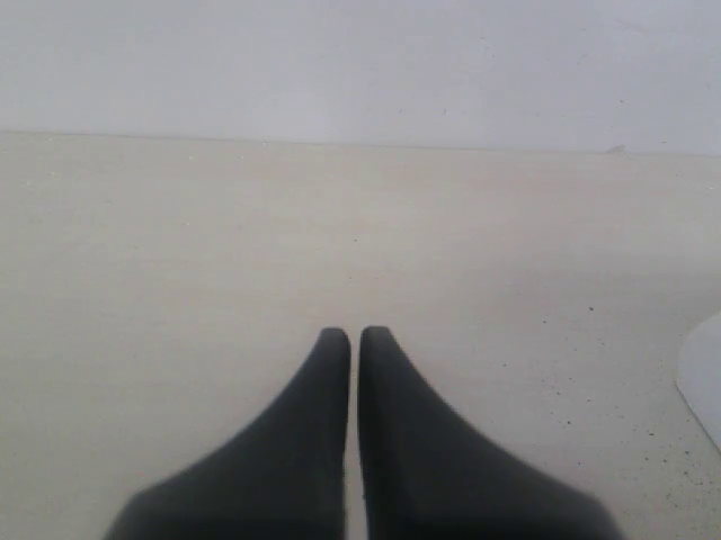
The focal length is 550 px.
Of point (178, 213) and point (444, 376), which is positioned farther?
point (178, 213)

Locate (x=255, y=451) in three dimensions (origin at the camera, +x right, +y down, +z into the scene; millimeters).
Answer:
(-13, 26, 69)

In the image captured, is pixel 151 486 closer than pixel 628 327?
Yes

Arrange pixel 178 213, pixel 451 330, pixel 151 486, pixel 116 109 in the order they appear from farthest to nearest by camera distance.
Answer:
pixel 116 109 > pixel 178 213 > pixel 451 330 > pixel 151 486

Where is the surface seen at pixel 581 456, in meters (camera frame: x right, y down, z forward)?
(0.111, 0.105, 0.279)

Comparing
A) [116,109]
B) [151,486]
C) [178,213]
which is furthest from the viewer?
[116,109]

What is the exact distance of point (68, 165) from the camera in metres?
0.60

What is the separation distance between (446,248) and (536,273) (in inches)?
2.84

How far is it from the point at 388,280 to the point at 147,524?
0.36 m

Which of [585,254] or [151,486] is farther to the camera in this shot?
[585,254]

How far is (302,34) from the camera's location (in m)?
0.59

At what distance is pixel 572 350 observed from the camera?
13.53 inches

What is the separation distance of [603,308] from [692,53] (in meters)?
0.35

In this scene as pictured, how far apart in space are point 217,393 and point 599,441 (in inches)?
8.14

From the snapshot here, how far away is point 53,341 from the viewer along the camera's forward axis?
0.36 metres

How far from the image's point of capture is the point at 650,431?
0.956 ft

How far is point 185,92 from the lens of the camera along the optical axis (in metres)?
0.64

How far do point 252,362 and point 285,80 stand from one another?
379 millimetres

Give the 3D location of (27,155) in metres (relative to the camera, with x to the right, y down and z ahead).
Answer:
(-0.368, -0.100, 0.623)

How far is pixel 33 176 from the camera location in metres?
0.58

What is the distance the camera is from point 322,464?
0.07m

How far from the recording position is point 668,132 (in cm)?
61.7

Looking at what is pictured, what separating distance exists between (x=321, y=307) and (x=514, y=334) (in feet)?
0.42
